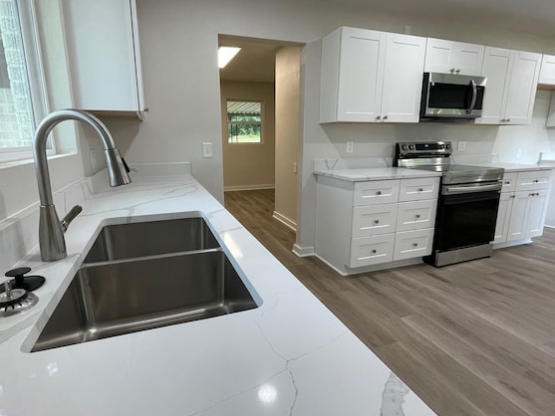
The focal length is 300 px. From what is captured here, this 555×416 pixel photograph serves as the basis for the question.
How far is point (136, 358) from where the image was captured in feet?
1.47

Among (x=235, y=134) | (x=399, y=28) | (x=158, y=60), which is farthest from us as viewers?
(x=235, y=134)

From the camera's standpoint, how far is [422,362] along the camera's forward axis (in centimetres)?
171

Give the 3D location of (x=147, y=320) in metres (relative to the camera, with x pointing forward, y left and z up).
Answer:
(0.96, 0.43, -0.37)

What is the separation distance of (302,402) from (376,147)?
10.3ft

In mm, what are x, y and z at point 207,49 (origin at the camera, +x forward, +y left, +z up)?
(2393, 579, 1308)

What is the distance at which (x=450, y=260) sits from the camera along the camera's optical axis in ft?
9.79

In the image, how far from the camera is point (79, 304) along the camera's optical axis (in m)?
0.80

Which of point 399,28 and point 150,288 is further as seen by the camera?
point 399,28

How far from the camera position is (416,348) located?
5.95 feet

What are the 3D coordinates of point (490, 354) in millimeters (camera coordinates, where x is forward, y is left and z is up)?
(1791, -1214, -840)

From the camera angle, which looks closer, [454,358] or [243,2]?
[454,358]

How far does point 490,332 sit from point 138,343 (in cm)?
225

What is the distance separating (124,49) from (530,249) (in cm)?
437

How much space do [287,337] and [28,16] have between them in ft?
6.11

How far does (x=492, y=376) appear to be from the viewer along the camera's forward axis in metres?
1.63

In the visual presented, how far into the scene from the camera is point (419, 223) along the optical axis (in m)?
2.85

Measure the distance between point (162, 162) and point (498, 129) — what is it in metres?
4.04

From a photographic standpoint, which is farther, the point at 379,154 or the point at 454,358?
the point at 379,154

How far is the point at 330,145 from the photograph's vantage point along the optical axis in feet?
9.99

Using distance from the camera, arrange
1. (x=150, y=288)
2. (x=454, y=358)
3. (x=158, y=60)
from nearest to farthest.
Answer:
(x=150, y=288) → (x=454, y=358) → (x=158, y=60)

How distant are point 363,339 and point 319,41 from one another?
2542 mm

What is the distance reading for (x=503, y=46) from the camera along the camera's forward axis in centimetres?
363
